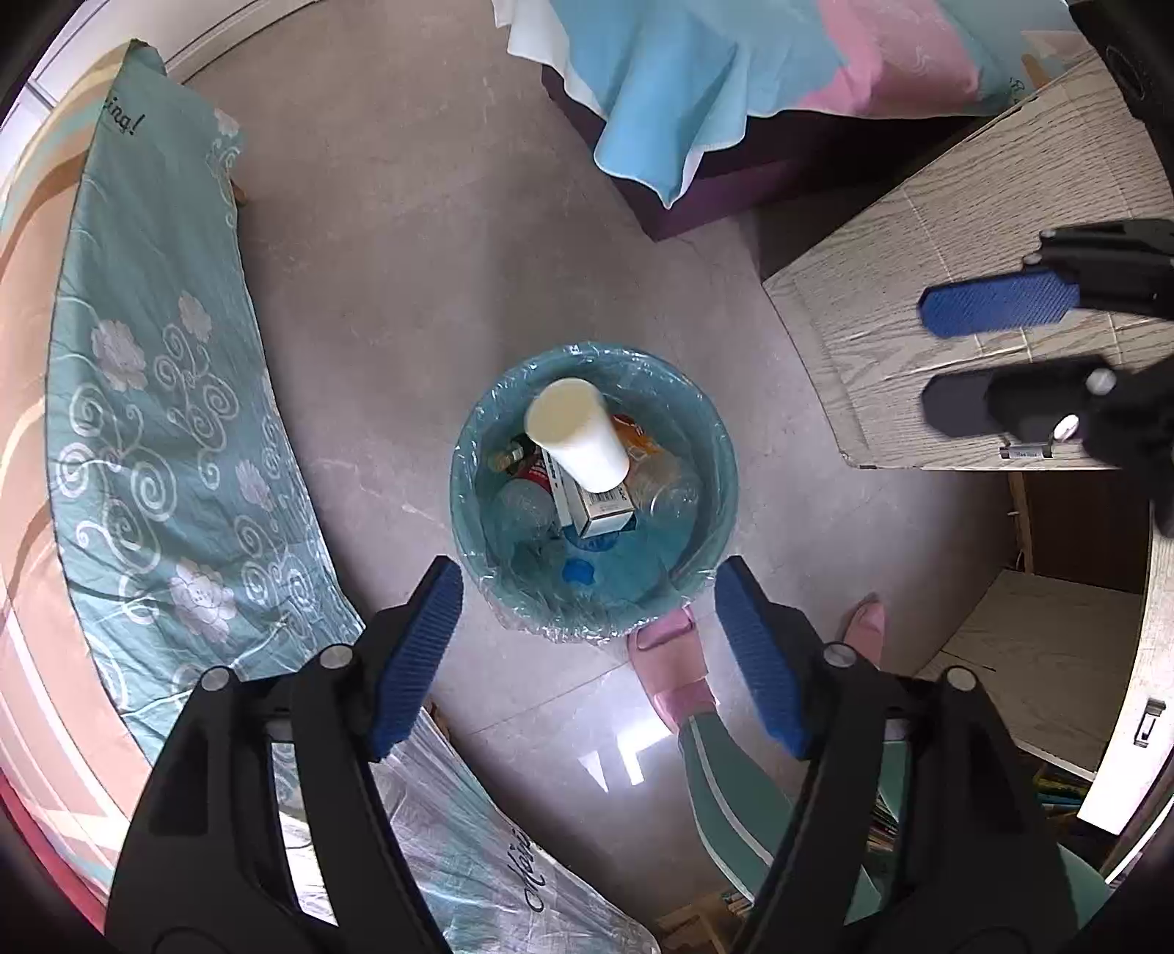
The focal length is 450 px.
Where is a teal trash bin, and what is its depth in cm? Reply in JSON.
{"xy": [642, 568], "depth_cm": 47.5}
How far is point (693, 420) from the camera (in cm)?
40.7
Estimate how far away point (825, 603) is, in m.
0.71
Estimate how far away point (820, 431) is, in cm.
69.6
